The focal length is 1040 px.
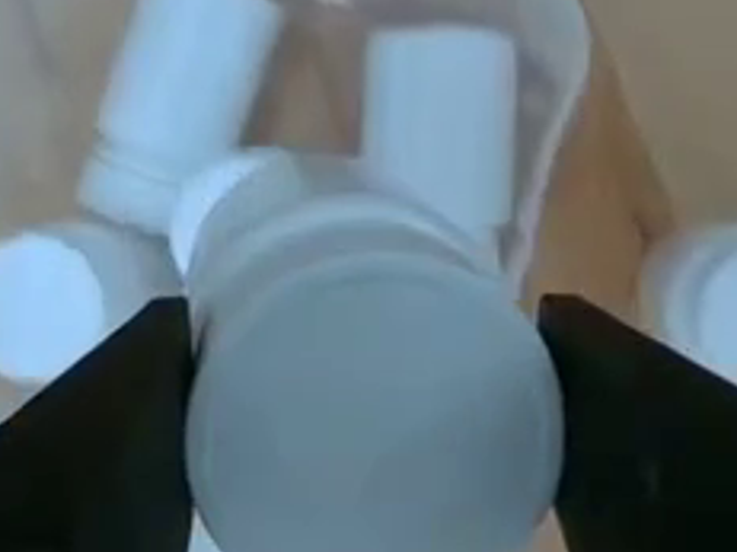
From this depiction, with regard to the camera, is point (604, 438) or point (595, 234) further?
point (595, 234)

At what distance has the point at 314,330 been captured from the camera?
0.312ft

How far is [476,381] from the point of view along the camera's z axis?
0.320ft

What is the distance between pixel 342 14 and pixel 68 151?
95 millimetres

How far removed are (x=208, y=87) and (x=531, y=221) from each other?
10.0 centimetres

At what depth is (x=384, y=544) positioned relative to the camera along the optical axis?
100mm

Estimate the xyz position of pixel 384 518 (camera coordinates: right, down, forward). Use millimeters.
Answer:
(1, 22, 99)

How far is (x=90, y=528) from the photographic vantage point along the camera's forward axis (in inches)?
2.61

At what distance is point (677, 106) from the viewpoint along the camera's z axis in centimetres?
29.6

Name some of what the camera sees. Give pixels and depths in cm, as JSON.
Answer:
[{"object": "white pill bottle", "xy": [374, 422], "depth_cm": 9.7}]

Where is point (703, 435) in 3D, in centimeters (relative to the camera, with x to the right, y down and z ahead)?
(2.4, 1.1, 7.7)

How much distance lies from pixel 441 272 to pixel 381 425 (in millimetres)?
15

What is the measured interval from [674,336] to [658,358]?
16.3 centimetres

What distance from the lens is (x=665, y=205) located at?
299 millimetres

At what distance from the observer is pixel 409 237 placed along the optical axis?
0.104m

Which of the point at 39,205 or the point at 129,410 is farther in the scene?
the point at 39,205

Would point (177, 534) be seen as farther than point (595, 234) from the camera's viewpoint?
No

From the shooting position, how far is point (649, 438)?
0.272 feet
